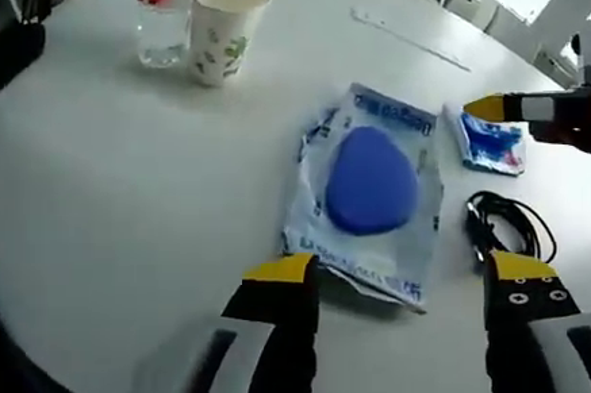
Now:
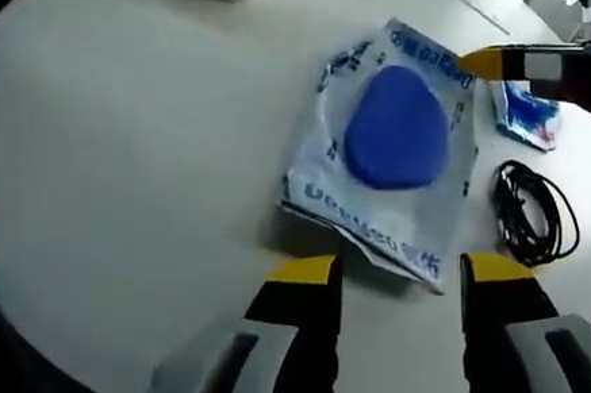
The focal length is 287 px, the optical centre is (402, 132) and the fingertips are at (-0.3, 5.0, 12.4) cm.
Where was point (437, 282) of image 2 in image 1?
[420, 304]
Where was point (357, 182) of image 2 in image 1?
[341, 232]
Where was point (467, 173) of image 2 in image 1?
[436, 209]
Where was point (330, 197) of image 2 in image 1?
[321, 246]
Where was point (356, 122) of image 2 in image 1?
[334, 182]
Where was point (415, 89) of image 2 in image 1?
[381, 144]
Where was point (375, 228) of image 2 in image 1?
[361, 266]
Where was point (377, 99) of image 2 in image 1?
[349, 159]
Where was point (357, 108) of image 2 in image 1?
[333, 170]
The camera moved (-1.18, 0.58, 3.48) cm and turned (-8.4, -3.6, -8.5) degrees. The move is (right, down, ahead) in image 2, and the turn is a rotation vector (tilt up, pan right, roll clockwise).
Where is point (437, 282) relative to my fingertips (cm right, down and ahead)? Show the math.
Same point in image 1: (420, 304)
Lens distortion: too large to triangulate
Depth by eye ≈ 14.0 cm
Right of the camera ≈ 1.9 cm
Down from the camera ≈ 8.2 cm
Offset = (right, down, depth) − fingertips = (1.9, 8.2, 14.0) − (-0.3, 5.0, 12.4) = (2.2, 3.2, 1.6) cm
Is that point where the fingertips would close? no
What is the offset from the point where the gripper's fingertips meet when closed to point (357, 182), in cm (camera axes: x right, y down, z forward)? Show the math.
Same point in image 1: (341, 232)
Lens distortion: small
Corrected for the turn = (341, 232) rotated by (8.4, 3.6, 8.5) degrees = (351, 178)
Disparity in x = 351 − 357 = -6 px, too small to triangulate
Depth by eye ≈ 15.5 cm
Right of the camera = (x − centre x) × depth / focal length = (357 − 402) × 15.5 / 287 = -2.4 cm
Down from the camera = (y − centre y) × depth / focal length = (182 − 132) × 15.5 / 287 = 2.7 cm
Offset = (right, down, depth) − fingertips = (-2.4, 2.7, 15.5) − (-0.3, 5.0, 12.4) = (-2.1, -2.3, 3.1) cm
Is that point where the fingertips would close? no
